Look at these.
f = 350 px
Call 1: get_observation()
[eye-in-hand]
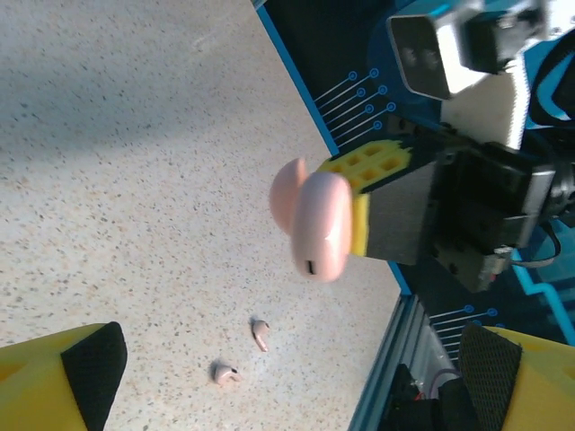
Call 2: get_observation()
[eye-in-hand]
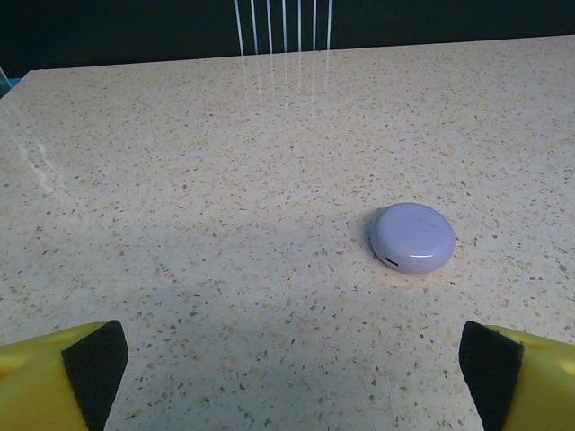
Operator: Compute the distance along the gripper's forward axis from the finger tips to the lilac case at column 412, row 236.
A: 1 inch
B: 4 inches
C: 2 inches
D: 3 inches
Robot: B
